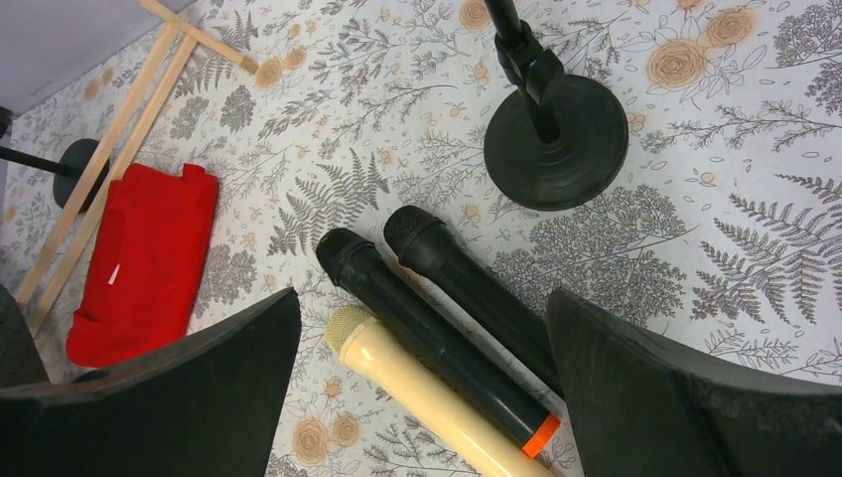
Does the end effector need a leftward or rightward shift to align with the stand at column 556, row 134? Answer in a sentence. In the photo, the stand at column 556, row 134 is found to the right of the gripper.
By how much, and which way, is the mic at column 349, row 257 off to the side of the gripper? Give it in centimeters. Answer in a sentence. Measured sideways from the fingers, the position of the mic at column 349, row 257 is 6.3cm left.
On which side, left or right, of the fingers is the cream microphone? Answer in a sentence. Relative to the gripper, the cream microphone is on the left.
